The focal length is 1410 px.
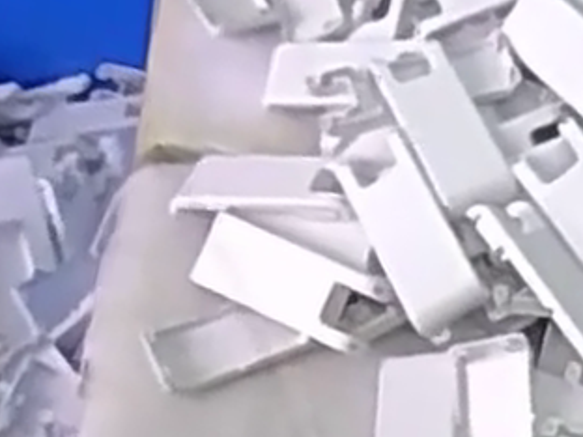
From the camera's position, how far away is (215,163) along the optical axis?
0.739 m

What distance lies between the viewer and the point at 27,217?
96.1 cm

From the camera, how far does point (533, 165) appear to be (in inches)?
26.51

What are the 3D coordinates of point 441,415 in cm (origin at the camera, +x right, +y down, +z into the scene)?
(6.9, 9.0, 64.0)

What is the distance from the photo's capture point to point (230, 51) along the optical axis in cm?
81.6

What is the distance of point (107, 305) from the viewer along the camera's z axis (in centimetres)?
73.1

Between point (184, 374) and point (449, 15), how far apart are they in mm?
235

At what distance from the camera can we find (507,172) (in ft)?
2.204

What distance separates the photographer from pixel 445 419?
0.638 metres

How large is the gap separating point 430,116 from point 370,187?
46 millimetres

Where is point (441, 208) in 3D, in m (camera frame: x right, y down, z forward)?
(0.072, -0.005, 0.672)

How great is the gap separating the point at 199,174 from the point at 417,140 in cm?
11.8

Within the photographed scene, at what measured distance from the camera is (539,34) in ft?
2.353

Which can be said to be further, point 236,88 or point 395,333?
point 236,88

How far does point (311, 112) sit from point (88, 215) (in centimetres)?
27.2

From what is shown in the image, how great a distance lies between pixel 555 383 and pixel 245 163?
201 mm

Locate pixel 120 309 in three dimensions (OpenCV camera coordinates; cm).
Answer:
(-8.6, 4.6, 72.2)

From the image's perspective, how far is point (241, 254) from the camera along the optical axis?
707 millimetres

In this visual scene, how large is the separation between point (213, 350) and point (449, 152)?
0.150 m
